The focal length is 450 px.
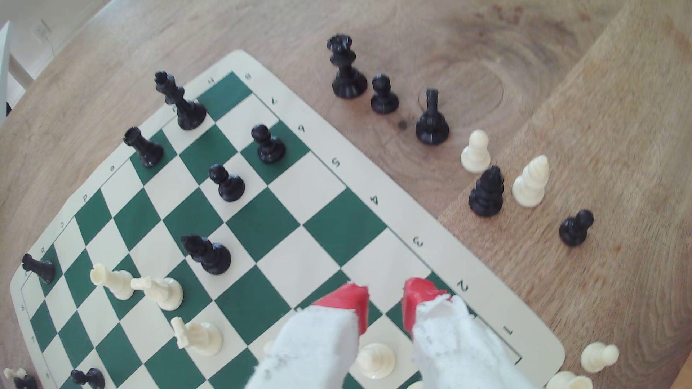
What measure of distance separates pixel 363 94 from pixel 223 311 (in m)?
0.170

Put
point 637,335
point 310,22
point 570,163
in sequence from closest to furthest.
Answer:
1. point 637,335
2. point 570,163
3. point 310,22

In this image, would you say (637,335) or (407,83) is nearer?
(637,335)

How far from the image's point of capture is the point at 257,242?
0.842 ft

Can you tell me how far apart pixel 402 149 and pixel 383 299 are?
0.095 meters

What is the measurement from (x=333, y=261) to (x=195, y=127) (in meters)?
0.147

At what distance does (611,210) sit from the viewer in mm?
239

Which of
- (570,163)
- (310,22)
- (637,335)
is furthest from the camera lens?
(310,22)

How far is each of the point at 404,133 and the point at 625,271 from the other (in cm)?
16.8

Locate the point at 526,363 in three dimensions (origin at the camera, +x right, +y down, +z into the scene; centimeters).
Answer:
(8.8, 8.7, 21.2)

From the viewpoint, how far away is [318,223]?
257 mm

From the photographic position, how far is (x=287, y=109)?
296mm

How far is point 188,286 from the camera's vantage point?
25.1 centimetres

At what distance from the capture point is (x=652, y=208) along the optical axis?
0.774 feet

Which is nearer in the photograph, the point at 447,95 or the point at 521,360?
the point at 521,360

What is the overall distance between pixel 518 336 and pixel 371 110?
0.171 metres

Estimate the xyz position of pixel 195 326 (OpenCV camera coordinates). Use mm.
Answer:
(-92, 68, 220)

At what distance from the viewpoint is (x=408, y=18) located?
0.327 m

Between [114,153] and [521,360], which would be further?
[114,153]

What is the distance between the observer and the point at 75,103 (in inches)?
13.32

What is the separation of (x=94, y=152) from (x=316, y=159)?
20.3 centimetres

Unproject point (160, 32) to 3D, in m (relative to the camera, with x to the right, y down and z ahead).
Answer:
(-0.194, -0.164, 0.354)

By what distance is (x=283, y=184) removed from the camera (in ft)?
0.889
